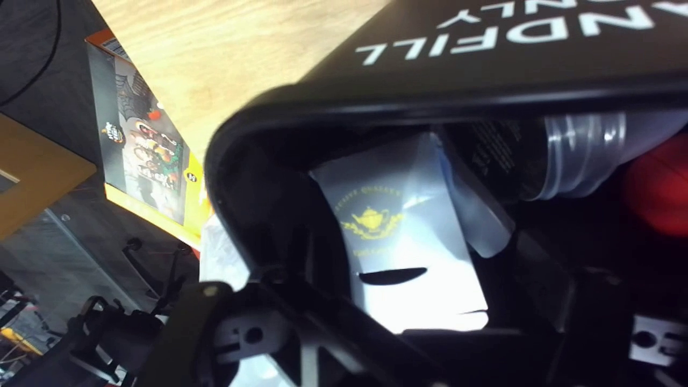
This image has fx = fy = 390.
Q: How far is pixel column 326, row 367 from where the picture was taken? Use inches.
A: 3.9in.
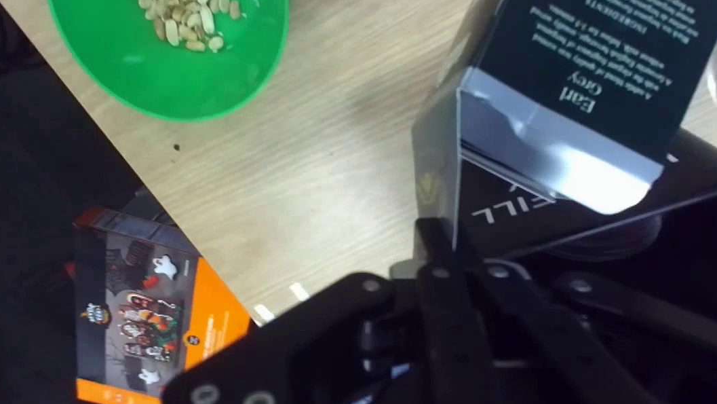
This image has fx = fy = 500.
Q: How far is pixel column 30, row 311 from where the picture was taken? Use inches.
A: 61.8in.
